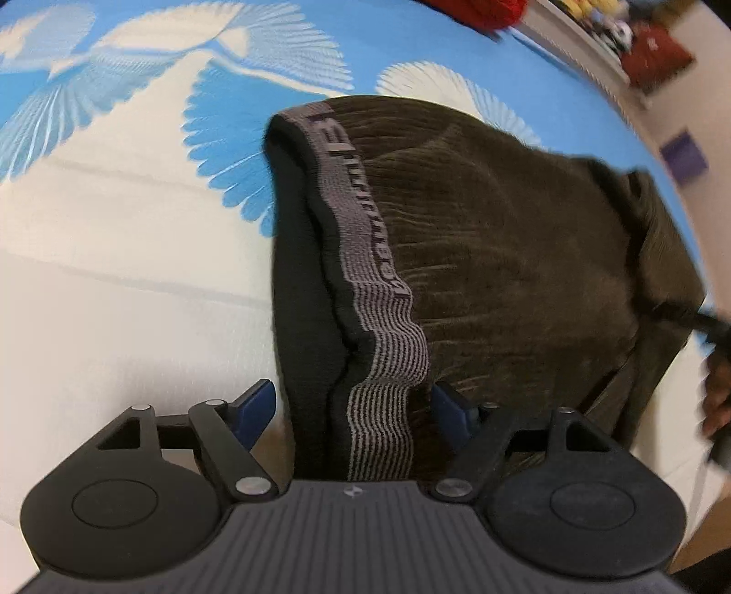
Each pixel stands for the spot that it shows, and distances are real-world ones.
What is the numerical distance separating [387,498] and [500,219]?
263 millimetres

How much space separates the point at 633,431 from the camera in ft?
0.712

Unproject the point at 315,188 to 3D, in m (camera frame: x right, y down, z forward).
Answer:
(-0.028, -0.074, 0.205)

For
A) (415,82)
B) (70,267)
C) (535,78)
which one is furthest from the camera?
(535,78)

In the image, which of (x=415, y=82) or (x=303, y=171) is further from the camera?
(x=415, y=82)

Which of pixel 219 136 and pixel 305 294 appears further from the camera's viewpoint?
pixel 219 136

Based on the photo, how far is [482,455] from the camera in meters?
0.072

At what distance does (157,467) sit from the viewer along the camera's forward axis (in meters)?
0.059

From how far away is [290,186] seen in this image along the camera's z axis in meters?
0.212

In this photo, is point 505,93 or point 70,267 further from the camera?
point 505,93

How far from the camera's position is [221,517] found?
0.164 feet

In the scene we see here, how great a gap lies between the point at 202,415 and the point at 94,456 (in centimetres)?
3.8

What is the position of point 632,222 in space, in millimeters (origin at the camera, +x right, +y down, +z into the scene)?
(396, -119, 363)

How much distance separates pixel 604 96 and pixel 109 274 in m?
1.434

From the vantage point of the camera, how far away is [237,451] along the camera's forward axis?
2.86 inches

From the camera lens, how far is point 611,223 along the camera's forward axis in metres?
0.367

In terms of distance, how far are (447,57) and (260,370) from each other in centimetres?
51.8

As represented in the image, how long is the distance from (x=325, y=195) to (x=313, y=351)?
9.7 centimetres

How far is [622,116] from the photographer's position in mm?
807

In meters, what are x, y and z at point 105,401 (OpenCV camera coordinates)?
(-0.142, 0.054, 0.144)

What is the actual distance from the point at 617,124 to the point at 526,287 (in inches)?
38.57

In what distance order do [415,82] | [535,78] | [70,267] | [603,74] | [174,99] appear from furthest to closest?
[603,74]
[535,78]
[415,82]
[174,99]
[70,267]

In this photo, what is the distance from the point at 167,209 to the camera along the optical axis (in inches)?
7.60
